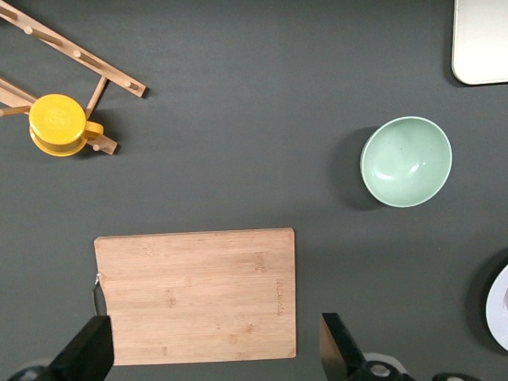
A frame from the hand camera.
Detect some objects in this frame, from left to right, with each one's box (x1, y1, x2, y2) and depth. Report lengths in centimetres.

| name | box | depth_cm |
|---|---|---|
| yellow mug | [29, 94, 104, 156] | 45.8 |
| wooden cutting board | [95, 228, 296, 365] | 60.9 |
| light green bowl | [361, 117, 452, 207] | 56.6 |

